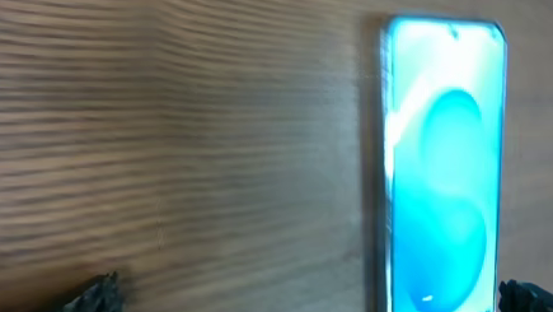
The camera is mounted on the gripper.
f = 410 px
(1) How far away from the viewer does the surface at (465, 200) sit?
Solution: 16.4 centimeters
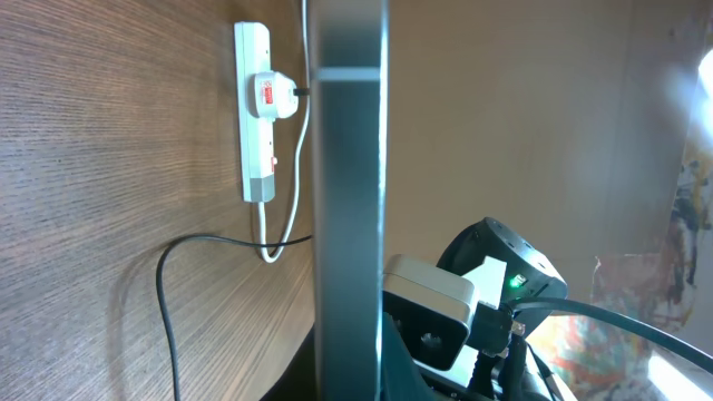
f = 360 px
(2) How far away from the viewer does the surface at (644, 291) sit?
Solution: 239.2 centimeters
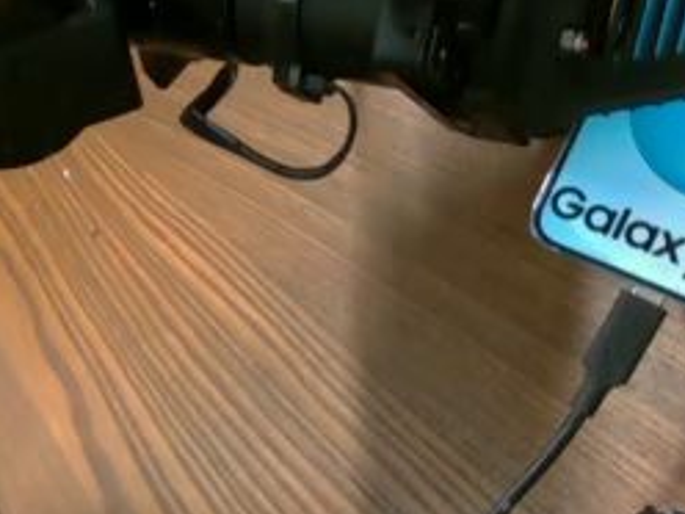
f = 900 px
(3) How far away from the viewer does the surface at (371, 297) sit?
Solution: 35.1 centimeters
